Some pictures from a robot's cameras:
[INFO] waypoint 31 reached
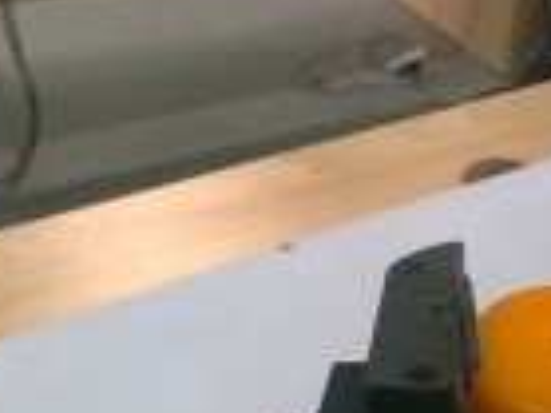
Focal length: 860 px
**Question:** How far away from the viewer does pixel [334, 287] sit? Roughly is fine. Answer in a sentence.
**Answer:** Relative to the camera, pixel [334, 287] sits at a depth of 0.40 meters.

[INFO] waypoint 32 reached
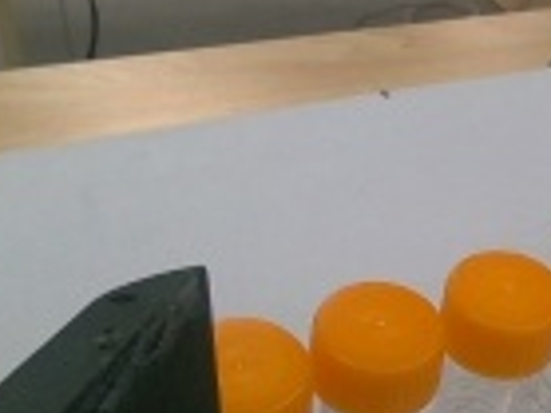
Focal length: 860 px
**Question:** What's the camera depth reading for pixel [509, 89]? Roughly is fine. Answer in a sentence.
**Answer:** The depth of pixel [509, 89] is 0.44 meters.

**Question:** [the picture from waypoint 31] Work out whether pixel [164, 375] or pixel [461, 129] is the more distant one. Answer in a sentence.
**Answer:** Ranking pixel [164, 375] and pixel [461, 129] by depth, the farther comes out as pixel [461, 129].

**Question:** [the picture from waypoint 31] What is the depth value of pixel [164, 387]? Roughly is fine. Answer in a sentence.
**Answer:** Pixel [164, 387] sits 0.35 meters from the camera.

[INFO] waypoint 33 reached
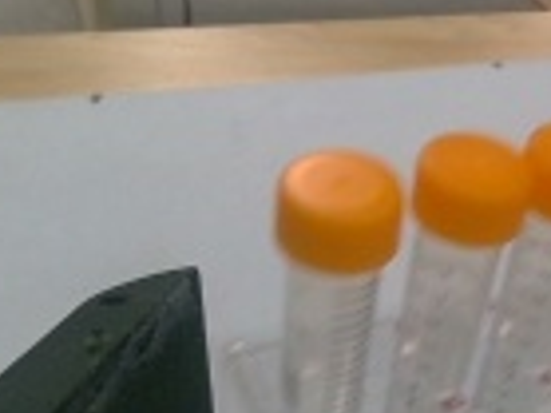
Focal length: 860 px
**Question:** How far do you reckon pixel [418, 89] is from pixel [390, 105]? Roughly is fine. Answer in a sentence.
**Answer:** The 3D distance between pixel [418, 89] and pixel [390, 105] comes to 0.02 meters.

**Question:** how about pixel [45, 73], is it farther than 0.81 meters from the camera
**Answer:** nope

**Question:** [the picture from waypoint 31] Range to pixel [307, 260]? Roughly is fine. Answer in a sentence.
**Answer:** Seen from the camera, pixel [307, 260] lies at a depth of 0.41 meters.

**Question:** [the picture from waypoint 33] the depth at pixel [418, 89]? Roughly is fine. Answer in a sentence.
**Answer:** The camera sees pixel [418, 89] at a depth of 0.42 meters.

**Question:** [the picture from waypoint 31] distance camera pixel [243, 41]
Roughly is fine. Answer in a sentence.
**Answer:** The depth at pixel [243, 41] is 2.18 meters.

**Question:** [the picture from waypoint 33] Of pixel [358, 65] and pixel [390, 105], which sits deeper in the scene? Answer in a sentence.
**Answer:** Ranking pixel [358, 65] and pixel [390, 105] by depth, the farther comes out as pixel [358, 65].

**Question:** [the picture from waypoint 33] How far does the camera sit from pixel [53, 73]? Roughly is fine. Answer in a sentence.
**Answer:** Pixel [53, 73] is at a depth of 0.46 meters.

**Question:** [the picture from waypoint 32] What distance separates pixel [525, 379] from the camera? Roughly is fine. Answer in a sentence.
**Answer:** The distance from the camera to pixel [525, 379] is 0.14 meters.

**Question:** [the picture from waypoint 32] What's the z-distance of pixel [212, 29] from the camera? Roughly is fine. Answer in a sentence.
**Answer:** Pixel [212, 29] appears at a camera distance of 2.00 meters.

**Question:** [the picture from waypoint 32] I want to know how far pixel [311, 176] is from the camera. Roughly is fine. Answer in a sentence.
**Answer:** Pixel [311, 176] appears at a camera distance of 0.37 meters.

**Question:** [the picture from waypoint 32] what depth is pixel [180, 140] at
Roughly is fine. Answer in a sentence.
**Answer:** The distance between the lens and pixel [180, 140] is 0.39 meters.

